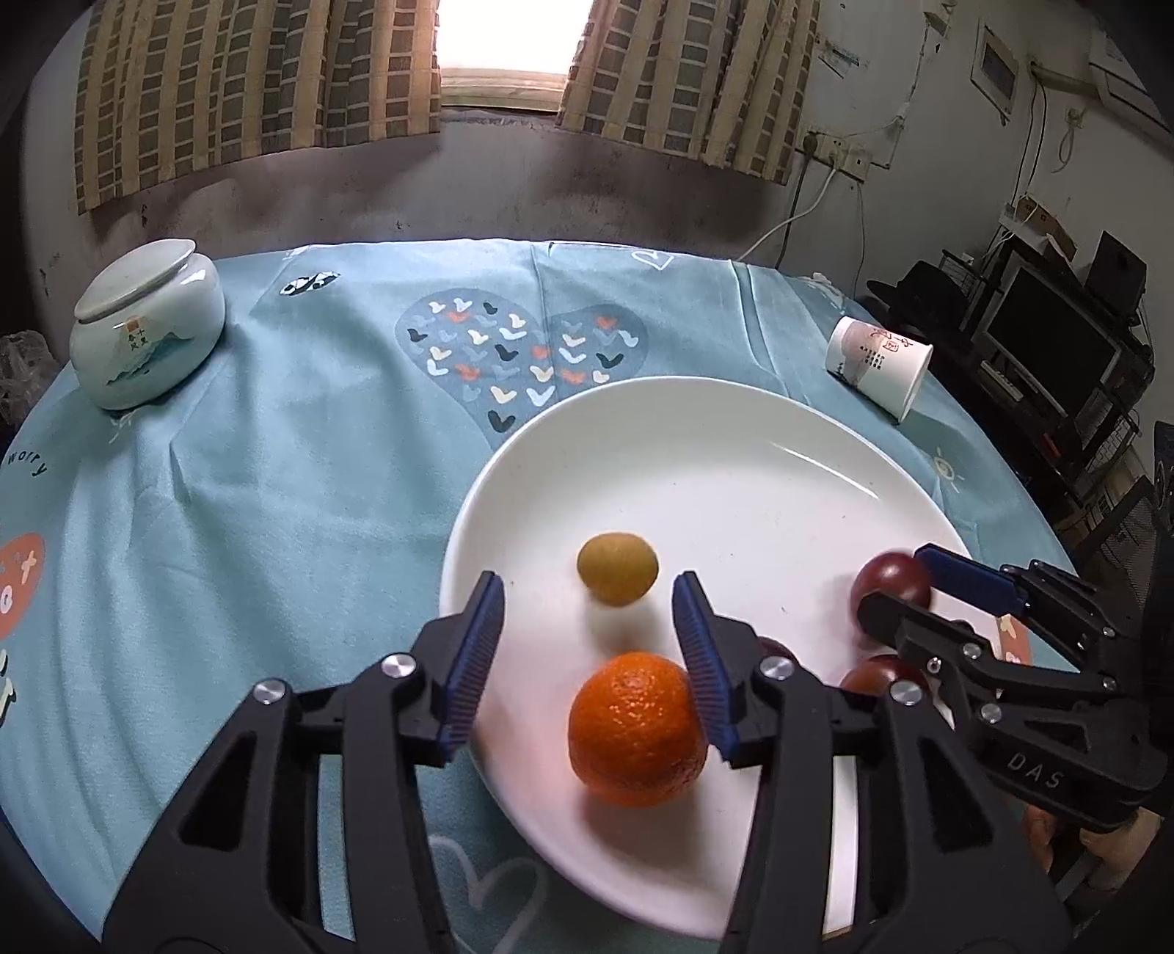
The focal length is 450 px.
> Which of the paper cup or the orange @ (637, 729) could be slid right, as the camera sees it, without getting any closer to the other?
the paper cup
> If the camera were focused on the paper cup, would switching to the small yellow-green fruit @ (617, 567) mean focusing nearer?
yes
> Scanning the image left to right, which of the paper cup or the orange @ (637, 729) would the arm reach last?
the paper cup
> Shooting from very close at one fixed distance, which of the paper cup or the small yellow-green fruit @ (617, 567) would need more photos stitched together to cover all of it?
the paper cup
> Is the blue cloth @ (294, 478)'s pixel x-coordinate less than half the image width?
yes
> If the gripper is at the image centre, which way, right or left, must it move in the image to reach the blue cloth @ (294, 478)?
left
